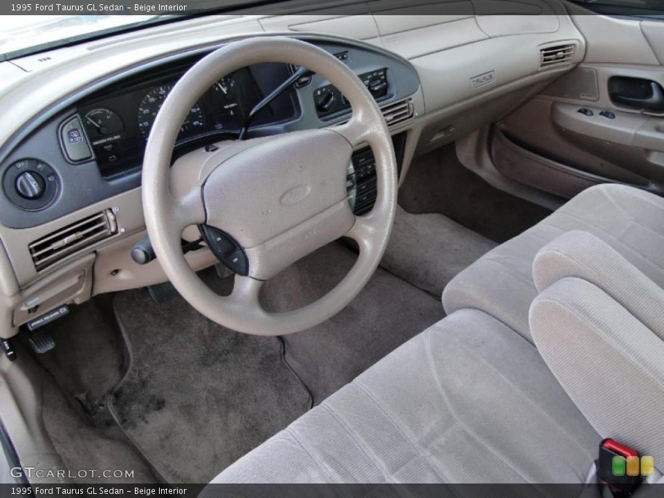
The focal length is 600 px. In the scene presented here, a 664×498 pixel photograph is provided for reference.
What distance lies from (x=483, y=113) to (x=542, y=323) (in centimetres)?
152

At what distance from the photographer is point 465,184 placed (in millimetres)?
2652

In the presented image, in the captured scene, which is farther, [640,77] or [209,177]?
[640,77]

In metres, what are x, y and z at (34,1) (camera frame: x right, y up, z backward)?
(-0.69, 0.58, -1.39)

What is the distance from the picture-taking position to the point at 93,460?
5.22 feet

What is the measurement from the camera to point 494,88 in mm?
2166

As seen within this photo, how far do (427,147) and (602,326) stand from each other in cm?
150

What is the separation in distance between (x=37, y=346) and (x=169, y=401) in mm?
449

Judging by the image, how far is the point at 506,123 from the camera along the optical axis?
2.67 m

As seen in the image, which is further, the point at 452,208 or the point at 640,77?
the point at 452,208

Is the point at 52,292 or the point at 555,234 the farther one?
the point at 555,234

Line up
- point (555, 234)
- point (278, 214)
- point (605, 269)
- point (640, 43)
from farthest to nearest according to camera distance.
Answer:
1. point (640, 43)
2. point (555, 234)
3. point (278, 214)
4. point (605, 269)

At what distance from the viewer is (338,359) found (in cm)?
197

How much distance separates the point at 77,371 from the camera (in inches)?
71.1

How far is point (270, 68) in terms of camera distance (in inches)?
61.3

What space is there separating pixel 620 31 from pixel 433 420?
1.75 metres

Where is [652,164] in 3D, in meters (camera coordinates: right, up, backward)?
(1.17, 0.31, -2.19)

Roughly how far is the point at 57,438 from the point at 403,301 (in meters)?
1.16

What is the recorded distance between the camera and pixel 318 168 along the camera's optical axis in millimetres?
1250

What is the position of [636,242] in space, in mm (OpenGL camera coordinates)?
(757, 16, -1493)

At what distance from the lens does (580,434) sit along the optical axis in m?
1.11

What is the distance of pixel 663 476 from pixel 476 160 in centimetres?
201

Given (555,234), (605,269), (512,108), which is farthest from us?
(512,108)
